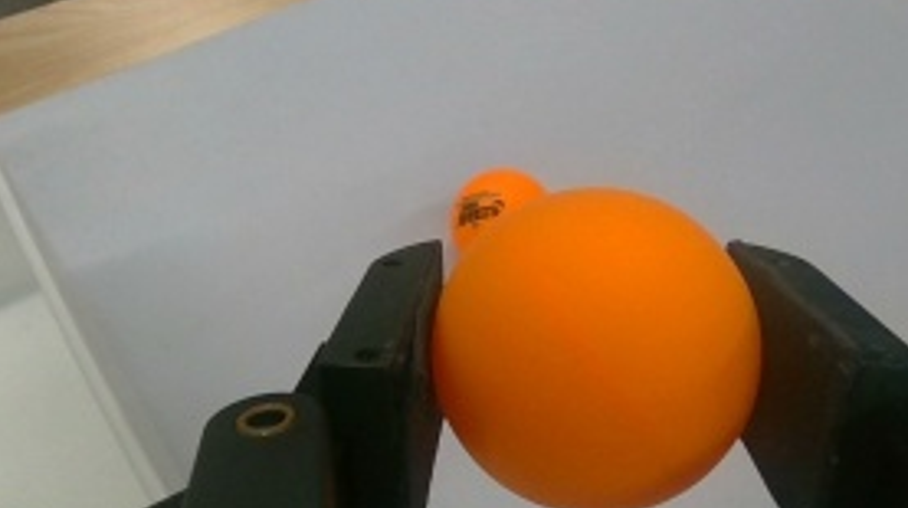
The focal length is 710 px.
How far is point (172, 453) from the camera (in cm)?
23.3
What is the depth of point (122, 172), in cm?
30.2
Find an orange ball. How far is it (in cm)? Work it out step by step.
Position in the image: (503, 188)
Opposite edges: (450, 226), (525, 173)
Apparent span = sqrt((525 - 450)^2 + (226 - 173)^2) = 92 px
Real span: about 3.4 cm
Distance from the camera = focal length * real span / apparent span = 710 * 3.4 / 92 = 26.2 cm
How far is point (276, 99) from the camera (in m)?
0.332
